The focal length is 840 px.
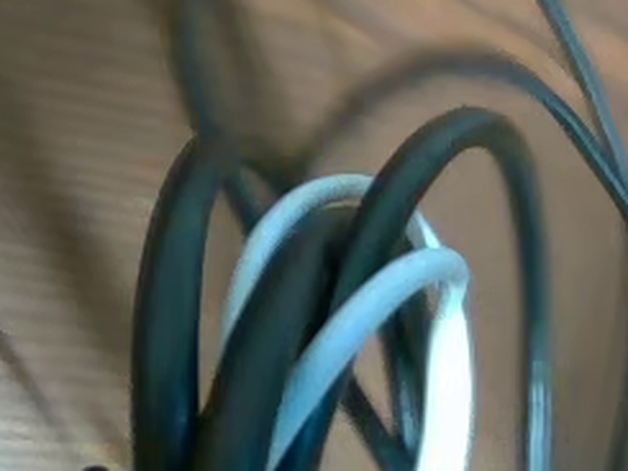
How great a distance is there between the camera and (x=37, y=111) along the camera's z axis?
180 mm

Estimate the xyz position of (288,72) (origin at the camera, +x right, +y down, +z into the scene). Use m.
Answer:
(-0.007, -0.042, 0.217)

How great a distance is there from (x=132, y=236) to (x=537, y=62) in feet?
0.463

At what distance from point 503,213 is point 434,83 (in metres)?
0.048

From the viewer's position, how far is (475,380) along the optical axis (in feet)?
0.876

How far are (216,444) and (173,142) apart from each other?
0.139 meters

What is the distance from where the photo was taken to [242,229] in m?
0.212

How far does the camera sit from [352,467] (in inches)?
9.54

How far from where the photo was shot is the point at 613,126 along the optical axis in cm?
29.0

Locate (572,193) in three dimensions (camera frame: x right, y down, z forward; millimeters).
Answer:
(80, -14, 283)

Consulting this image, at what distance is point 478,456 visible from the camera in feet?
0.889

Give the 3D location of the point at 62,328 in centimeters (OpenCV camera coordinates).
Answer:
(-5.9, 2.2, 19.0)

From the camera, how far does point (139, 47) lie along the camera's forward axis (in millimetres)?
193

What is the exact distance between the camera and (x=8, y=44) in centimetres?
17.5

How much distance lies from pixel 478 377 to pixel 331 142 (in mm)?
91

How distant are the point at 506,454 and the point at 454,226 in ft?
0.255

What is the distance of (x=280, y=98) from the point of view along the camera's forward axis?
0.711 feet
